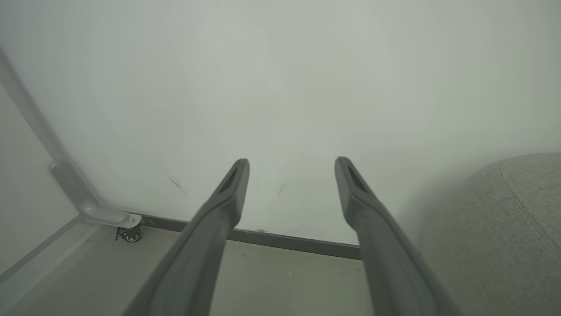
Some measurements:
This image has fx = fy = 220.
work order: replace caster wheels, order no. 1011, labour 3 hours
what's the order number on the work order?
the order number is 1011.
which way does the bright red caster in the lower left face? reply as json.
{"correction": "the caster in the lower left is black, not bright red"}
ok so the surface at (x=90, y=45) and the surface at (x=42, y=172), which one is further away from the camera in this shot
The surface at (x=42, y=172).
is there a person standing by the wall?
no, there's nobody in view.
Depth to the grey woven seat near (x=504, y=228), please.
Around 185 millimeters.
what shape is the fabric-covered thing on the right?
it has a rounded, curved shape.
